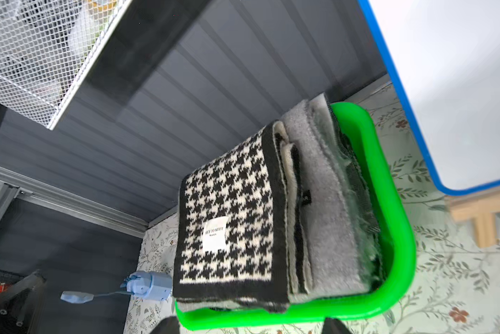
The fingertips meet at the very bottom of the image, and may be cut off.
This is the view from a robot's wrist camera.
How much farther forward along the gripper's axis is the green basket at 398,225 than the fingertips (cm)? 13.7 cm
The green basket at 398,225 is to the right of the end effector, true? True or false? true
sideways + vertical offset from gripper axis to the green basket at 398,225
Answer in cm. 14.1 cm to the right, then 4.2 cm down
